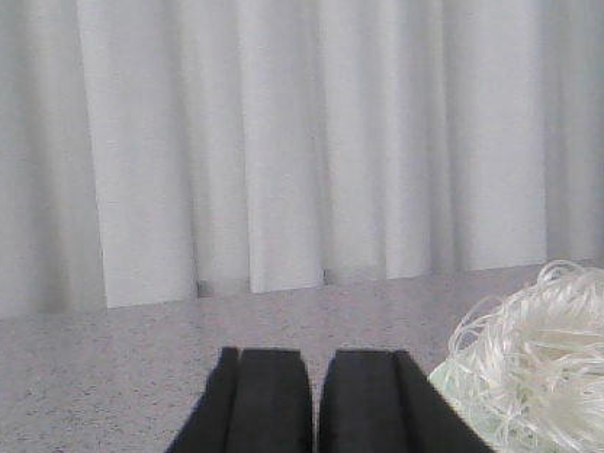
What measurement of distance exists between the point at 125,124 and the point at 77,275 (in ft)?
0.56

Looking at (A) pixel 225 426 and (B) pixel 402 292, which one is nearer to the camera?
(A) pixel 225 426

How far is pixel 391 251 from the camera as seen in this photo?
29.74 inches

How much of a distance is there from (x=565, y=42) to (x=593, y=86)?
0.188 feet

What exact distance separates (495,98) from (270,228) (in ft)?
0.90

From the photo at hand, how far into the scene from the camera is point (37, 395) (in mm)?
508

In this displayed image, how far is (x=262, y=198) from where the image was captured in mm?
725

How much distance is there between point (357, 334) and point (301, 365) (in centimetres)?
47.7

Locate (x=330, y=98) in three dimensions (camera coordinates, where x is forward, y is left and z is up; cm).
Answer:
(74.5, -3.0, 13.4)

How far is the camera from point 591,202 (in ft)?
2.61

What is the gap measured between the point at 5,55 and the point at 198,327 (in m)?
0.33

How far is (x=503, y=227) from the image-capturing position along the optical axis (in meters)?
0.77

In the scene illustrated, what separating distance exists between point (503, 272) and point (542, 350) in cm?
40.0

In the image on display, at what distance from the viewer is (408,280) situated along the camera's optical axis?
73.9 cm

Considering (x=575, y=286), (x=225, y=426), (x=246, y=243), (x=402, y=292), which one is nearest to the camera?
(x=225, y=426)

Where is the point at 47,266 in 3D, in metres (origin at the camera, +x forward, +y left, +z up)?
(0.745, 0.263, -0.041)

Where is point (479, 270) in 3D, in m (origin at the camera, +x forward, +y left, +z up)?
(0.758, -0.191, -0.047)

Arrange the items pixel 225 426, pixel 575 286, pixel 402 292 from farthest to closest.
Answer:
pixel 402 292 > pixel 575 286 > pixel 225 426

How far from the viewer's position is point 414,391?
98mm

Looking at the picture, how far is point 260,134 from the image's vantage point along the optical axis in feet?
2.33

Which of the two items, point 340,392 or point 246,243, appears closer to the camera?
point 340,392

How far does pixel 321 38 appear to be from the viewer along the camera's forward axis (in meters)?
0.73
